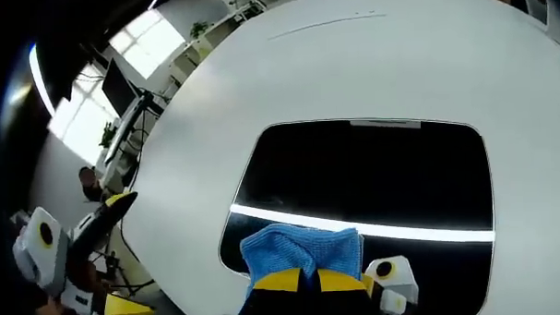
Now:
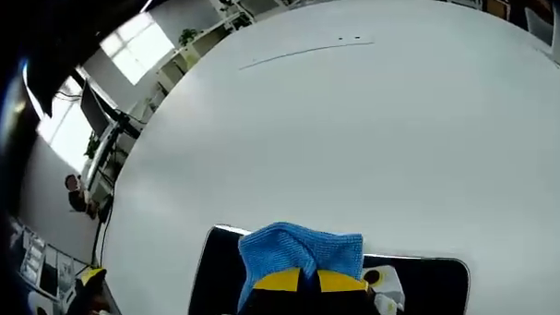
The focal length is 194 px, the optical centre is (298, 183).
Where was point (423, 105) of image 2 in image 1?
[424, 47]
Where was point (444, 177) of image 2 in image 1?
[445, 82]
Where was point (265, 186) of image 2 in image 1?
[309, 96]
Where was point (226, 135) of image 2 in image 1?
[267, 76]
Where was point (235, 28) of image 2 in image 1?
[246, 18]
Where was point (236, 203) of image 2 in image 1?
[284, 111]
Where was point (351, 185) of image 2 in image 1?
[378, 86]
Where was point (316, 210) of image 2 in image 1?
[354, 101]
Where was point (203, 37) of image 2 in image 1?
[214, 29]
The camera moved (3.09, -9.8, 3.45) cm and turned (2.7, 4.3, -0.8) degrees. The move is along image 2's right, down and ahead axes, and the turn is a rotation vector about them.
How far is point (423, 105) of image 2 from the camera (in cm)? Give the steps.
In image 1: (424, 47)
Lens distortion: too large to triangulate
Estimated depth ~ 16.8 cm
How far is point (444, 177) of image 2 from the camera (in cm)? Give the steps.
In image 1: (445, 82)
Lens distortion: too large to triangulate
Estimated depth ~ 12.9 cm
